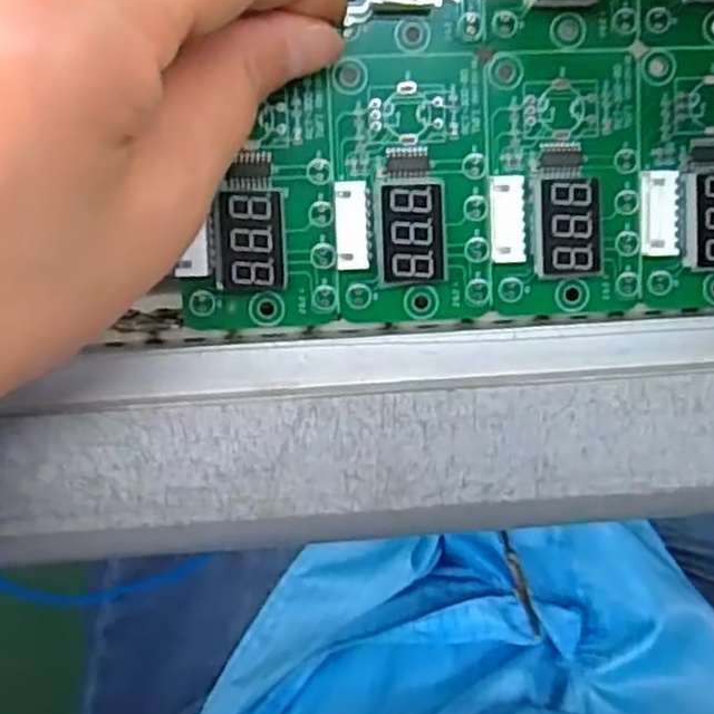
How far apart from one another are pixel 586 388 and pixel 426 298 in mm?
43

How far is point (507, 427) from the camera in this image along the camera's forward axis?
19.5 centimetres

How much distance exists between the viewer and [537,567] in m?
0.381

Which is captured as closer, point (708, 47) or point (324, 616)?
point (708, 47)

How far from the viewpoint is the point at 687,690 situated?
0.339 metres

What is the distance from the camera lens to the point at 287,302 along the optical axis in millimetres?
198

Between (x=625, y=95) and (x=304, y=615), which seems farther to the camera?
(x=304, y=615)

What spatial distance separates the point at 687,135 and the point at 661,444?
0.243 feet

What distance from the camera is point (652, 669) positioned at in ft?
1.083

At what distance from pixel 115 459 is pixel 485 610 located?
195 mm

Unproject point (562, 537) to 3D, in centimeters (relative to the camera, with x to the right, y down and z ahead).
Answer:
(8.9, 7.6, 36.7)

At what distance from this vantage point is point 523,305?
0.201 m

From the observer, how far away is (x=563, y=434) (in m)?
0.196

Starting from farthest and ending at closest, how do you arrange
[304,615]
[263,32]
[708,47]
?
[304,615], [708,47], [263,32]

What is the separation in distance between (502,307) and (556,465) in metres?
0.039

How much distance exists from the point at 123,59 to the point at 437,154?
0.092m

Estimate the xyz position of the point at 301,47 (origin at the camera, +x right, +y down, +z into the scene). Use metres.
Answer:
(-0.011, -0.065, 0.167)

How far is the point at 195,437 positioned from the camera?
0.193 meters

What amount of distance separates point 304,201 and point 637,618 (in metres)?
0.231

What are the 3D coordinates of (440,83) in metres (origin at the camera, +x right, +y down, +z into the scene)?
(0.019, -0.065, 0.189)

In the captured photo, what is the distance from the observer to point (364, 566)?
372 mm

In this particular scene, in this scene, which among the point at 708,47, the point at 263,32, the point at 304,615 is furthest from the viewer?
the point at 304,615

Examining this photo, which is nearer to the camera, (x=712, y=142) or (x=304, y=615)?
(x=712, y=142)
